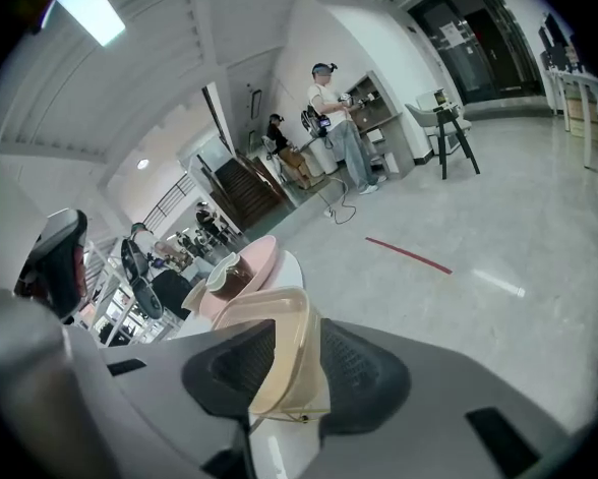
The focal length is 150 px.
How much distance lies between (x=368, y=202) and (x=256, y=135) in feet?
17.369

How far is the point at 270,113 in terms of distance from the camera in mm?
3797

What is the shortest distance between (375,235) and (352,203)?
864mm

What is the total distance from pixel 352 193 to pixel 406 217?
1217 millimetres

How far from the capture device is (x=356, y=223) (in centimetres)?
158.8

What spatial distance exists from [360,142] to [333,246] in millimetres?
1311

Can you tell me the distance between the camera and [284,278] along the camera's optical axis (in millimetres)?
283

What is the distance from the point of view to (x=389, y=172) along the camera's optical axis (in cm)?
183.7

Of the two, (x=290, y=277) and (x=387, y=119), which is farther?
(x=387, y=119)

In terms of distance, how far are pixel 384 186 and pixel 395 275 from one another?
4.704ft

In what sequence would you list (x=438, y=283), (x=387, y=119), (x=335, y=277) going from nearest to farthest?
(x=438, y=283) → (x=335, y=277) → (x=387, y=119)

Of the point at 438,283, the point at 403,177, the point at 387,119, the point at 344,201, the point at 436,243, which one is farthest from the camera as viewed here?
the point at 344,201

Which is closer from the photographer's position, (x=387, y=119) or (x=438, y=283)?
(x=438, y=283)

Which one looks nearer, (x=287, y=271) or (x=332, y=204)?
(x=287, y=271)

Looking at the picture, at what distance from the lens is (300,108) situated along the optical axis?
2.760 metres

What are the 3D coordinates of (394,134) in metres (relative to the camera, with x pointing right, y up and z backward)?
(1.147, 1.272, -1.500)

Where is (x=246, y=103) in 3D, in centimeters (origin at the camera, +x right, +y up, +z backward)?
(-131.9, 348.9, -310.3)

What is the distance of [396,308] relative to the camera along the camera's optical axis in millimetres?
687

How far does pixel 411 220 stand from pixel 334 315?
97.3 cm

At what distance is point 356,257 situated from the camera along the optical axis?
3.910 ft

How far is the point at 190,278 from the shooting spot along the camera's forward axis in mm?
1630

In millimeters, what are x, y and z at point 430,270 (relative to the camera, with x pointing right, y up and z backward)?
(744, -168, -711)

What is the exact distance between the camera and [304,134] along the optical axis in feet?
11.293
